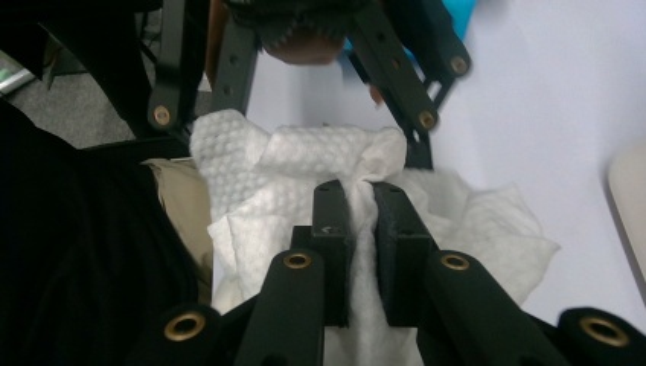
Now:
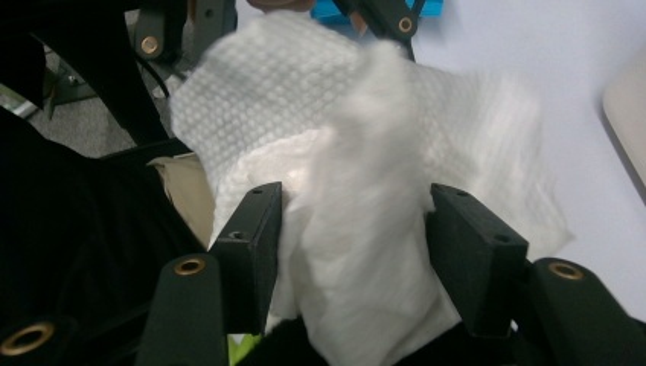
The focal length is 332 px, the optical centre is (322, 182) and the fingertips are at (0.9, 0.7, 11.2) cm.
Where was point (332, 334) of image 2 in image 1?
out of view
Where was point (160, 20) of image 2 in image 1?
[176, 92]
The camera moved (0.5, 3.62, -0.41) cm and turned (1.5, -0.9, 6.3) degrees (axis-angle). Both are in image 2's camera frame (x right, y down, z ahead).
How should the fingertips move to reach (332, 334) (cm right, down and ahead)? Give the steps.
Match in image 1: out of view, so can't triangulate
Depth ≈ 8.6 cm
Right of the camera = (x - centre x) * depth / focal length = (332 - 322) * 8.6 / 332 = 0.3 cm
Down from the camera = (y - centre y) * depth / focal length = (334 - 182) * 8.6 / 332 = 3.9 cm
Offset = (right, down, depth) - fingertips = (0.3, 3.9, 8.6) - (0.9, 0.7, 11.2) = (-0.6, 3.2, -2.6) cm
Between the fingers? no
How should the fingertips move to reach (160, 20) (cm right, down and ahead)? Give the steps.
Match in image 1: (176, 92)
Lens distortion: small
With the camera's turn undone = (176, 92) rotated by (-1.5, 0.9, -6.3) degrees = (175, 118)
Shift in y = 118 - 20 = 98 px
Pixels from centre = 118 - 182 = -64 px
Depth = (focal length * move down - pixels from centre * move ahead) / shift = (332 * 3.62 - (-64) * (-0.41)) / 98 = (1201.84 - 26.24) / 98 = 1175.6 / 98 = 12.0 cm
Right of the camera = (x - centre x) * depth / focal length = (160 - 322) * 12.0 / 332 = -5.9 cm
Down from the camera = (y - centre y) * depth / focal length = (20 - 182) * 12.0 / 332 = -5.9 cm
Offset = (right, down, depth) - fingertips = (-5.9, -5.9, 12.0) - (0.9, 0.7, 11.2) = (-6.8, -6.6, 0.8) cm
Between the fingers? no
